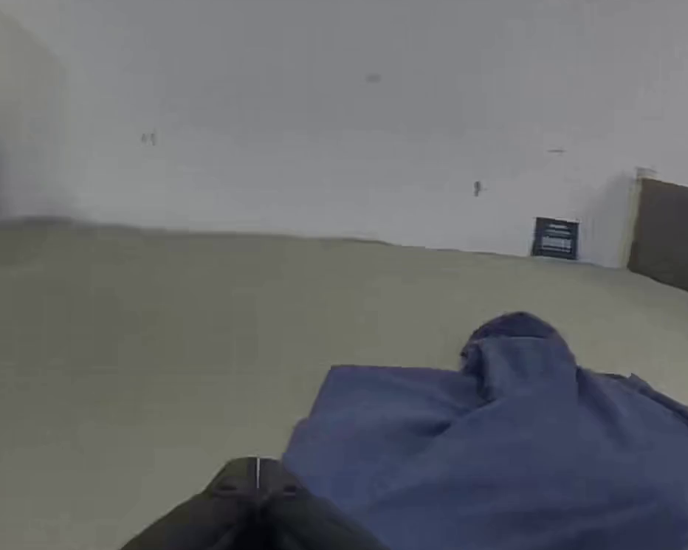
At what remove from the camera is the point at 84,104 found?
103.2cm

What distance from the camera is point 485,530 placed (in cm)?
26.6

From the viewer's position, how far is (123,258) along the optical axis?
0.773m

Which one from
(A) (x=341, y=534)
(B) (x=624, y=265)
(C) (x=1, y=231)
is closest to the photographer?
(A) (x=341, y=534)

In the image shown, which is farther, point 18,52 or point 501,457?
point 18,52

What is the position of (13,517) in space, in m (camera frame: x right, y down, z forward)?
(-0.222, 0.172, 0.194)

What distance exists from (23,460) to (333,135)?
3.520ft

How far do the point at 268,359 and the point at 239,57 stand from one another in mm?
935

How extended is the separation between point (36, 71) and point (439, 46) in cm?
124.1

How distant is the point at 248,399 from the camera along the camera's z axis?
0.391 metres

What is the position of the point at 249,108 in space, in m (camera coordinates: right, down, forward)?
(-0.252, -0.469, 1.095)

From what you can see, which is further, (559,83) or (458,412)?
(559,83)

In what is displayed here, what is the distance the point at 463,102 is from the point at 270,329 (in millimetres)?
945

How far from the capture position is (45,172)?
1.074m

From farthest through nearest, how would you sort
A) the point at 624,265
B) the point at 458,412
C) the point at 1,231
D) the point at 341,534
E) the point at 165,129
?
the point at 624,265
the point at 165,129
the point at 1,231
the point at 458,412
the point at 341,534

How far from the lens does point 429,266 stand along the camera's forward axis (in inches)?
38.64

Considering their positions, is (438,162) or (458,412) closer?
(458,412)

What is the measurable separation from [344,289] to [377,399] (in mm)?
363

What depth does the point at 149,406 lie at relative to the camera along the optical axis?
35.1 centimetres

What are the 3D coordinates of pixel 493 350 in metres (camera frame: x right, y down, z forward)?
(0.171, 0.082, 0.455)

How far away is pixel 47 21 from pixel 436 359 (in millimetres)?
1432

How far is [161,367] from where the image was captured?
417 millimetres

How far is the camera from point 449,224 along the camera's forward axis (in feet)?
4.082
